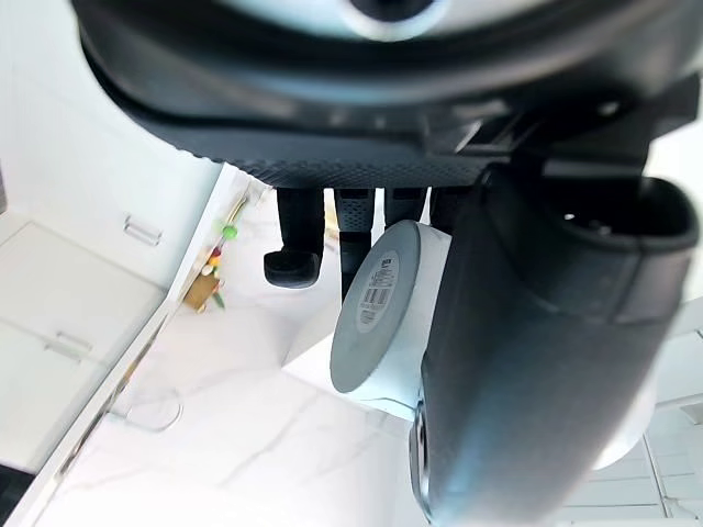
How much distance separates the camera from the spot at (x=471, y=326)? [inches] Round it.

2 in.

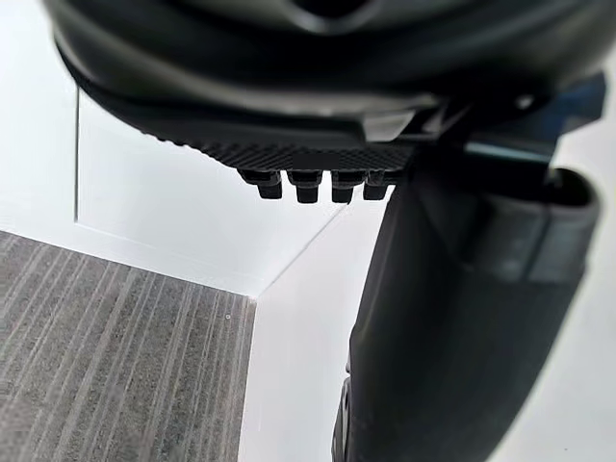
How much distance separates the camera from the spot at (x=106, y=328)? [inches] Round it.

22 in.

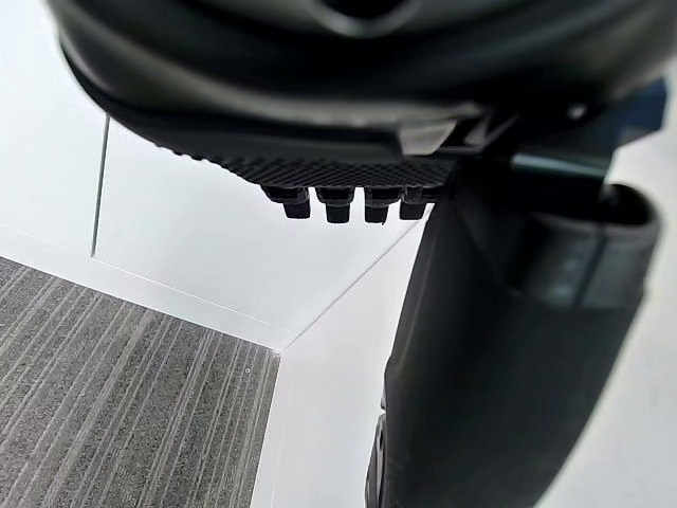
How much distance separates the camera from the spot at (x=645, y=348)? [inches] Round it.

7 in.

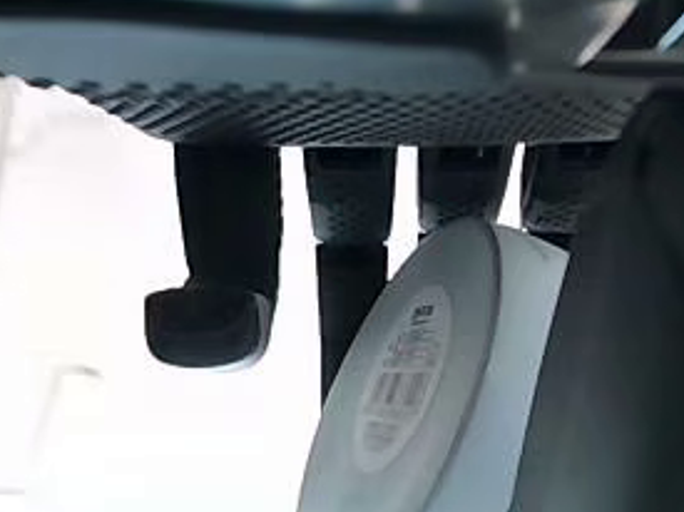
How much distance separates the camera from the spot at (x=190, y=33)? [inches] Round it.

2 in.

